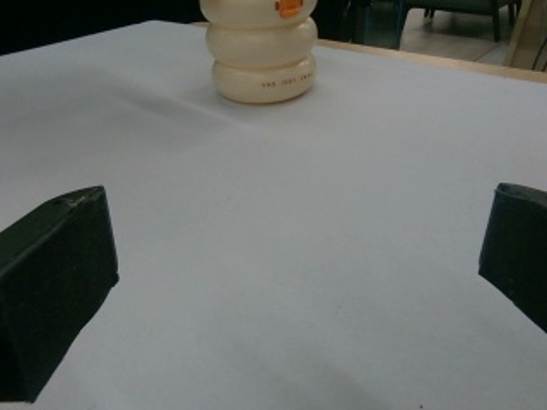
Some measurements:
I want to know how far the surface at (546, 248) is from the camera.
7.6cm

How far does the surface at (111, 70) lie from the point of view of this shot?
46.5cm

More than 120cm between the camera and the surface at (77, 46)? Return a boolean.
False

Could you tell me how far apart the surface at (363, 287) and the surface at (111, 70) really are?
43.6cm

